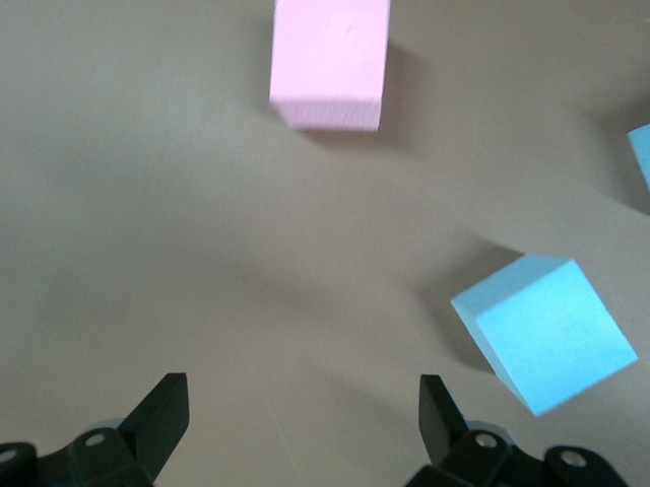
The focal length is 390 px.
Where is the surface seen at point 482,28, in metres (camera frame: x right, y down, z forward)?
(0.100, -0.142, 0.253)

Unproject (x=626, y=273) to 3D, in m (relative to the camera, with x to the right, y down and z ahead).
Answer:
(0.192, 0.016, 0.251)

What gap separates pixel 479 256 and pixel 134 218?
0.240 metres

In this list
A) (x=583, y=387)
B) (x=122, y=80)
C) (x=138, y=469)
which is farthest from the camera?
(x=122, y=80)

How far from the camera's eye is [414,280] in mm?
263

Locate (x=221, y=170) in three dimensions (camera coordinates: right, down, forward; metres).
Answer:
(-0.074, -0.053, 0.272)

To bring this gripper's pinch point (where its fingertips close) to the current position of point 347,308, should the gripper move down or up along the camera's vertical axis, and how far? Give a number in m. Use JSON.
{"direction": "up", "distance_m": 0.021}

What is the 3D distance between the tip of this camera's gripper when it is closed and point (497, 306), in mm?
108

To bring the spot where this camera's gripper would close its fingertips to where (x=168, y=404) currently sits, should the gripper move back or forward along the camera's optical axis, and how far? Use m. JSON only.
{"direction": "back", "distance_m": 0.032}

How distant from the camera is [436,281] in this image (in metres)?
0.262

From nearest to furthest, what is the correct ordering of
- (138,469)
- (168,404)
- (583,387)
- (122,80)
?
(138,469)
(168,404)
(583,387)
(122,80)

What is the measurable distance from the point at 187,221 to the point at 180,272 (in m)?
0.036

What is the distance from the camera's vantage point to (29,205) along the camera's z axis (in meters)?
0.286

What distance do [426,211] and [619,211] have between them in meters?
0.122

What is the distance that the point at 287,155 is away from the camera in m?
0.267

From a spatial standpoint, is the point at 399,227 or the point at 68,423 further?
the point at 68,423

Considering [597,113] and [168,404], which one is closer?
[168,404]

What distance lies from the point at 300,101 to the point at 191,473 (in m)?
0.265

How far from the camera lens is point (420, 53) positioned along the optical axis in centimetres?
25.7

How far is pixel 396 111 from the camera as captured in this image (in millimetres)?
260

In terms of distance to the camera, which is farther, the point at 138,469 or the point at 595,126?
the point at 595,126

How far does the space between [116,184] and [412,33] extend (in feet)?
0.751

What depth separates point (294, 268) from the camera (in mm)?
270

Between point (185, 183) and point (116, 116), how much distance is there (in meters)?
0.070

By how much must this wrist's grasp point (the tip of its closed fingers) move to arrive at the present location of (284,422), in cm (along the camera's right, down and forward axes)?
(-2.0, 6.0, 11.0)

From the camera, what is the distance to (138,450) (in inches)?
4.39

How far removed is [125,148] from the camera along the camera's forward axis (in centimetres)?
27.8
